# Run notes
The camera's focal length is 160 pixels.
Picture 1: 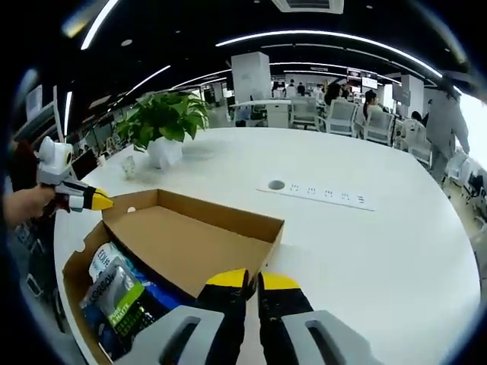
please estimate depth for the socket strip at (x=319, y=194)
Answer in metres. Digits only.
0.348
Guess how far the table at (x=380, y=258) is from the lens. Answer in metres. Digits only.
0.191
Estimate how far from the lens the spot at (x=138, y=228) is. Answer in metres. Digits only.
0.214
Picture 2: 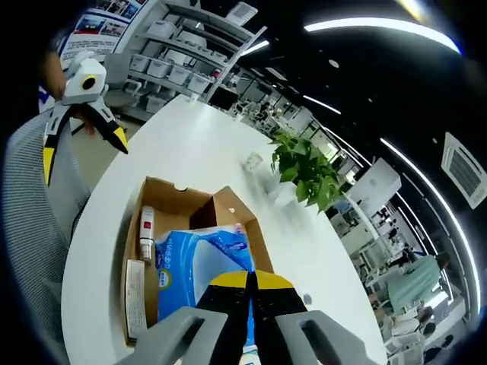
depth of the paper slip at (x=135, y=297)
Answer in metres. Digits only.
0.135
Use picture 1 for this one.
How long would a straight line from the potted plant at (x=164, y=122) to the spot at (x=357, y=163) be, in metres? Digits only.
0.683
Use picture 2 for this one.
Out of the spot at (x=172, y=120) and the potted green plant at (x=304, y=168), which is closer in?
potted green plant at (x=304, y=168)
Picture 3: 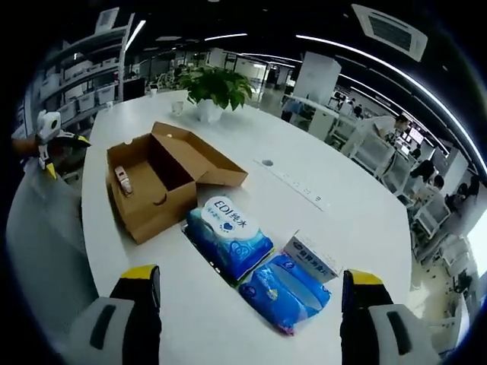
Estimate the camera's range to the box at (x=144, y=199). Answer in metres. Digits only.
0.329
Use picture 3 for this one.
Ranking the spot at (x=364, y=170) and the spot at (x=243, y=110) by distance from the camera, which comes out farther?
spot at (x=243, y=110)
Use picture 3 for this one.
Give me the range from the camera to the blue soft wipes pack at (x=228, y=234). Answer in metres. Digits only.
0.240
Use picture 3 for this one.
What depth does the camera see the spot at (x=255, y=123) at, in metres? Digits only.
0.861
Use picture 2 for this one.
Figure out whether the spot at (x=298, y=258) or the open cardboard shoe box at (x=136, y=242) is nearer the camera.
open cardboard shoe box at (x=136, y=242)
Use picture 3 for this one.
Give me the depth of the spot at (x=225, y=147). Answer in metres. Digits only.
0.580
